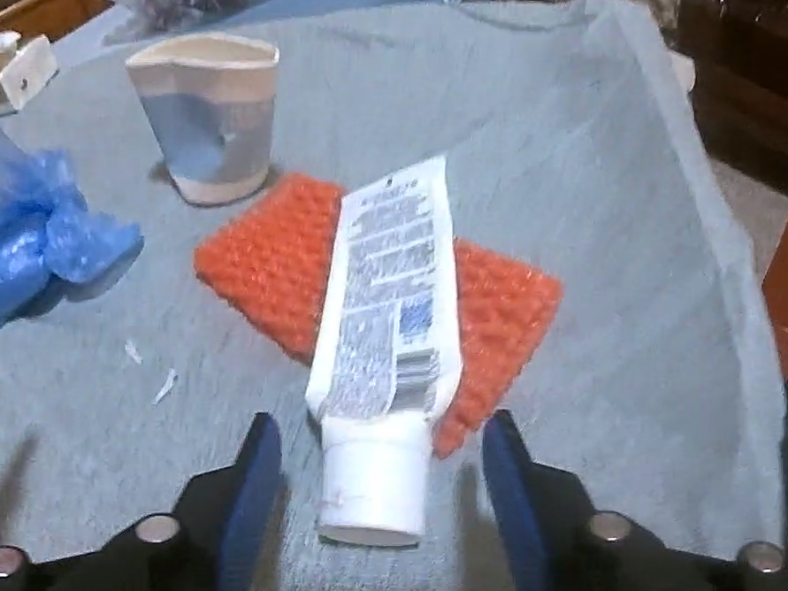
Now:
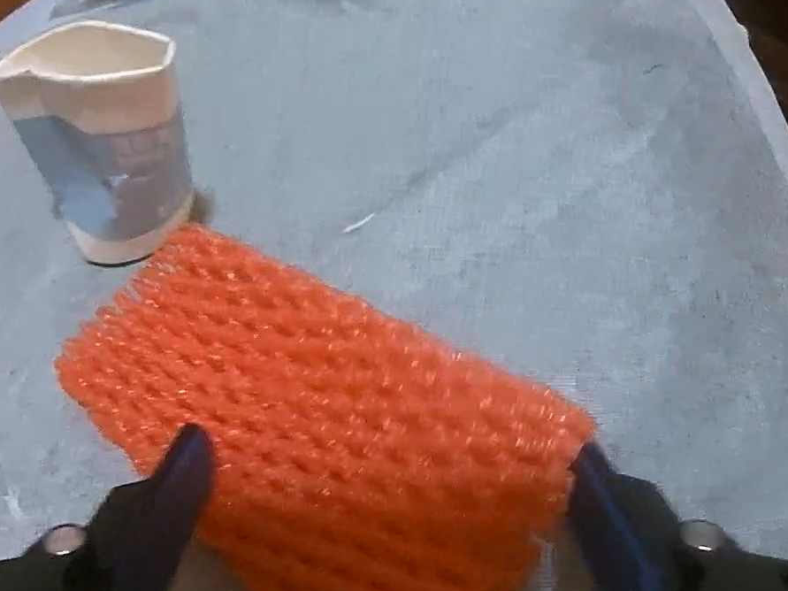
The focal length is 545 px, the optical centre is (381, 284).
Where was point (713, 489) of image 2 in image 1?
[623, 309]
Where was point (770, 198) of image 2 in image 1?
[662, 151]
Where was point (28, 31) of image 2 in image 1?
[83, 55]
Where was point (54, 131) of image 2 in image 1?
[180, 105]
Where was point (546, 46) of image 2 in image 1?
[522, 74]
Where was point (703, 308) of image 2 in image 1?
[616, 217]
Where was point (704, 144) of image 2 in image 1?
[624, 127]
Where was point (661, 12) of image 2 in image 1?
[606, 46]
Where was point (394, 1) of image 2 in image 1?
[411, 42]
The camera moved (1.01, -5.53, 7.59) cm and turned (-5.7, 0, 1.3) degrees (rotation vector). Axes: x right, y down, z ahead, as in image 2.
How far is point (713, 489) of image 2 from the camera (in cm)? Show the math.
Match in image 1: (623, 309)
Lens distortion: too large to triangulate
Depth by eye ≈ 9.7 cm
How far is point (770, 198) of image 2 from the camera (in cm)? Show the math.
Match in image 1: (662, 151)
Lens distortion: too large to triangulate
Depth by eye ≈ 12.1 cm
